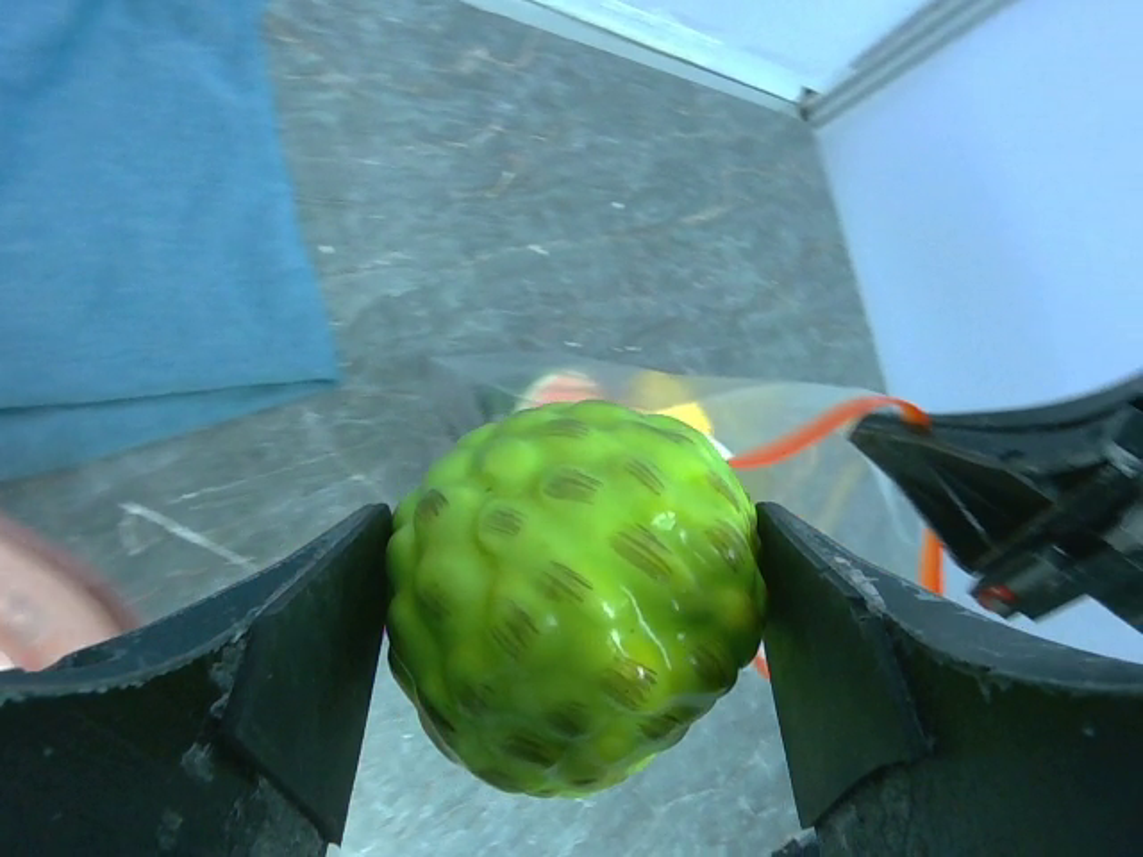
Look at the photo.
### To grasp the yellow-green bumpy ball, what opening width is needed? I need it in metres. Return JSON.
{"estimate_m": 0.063}

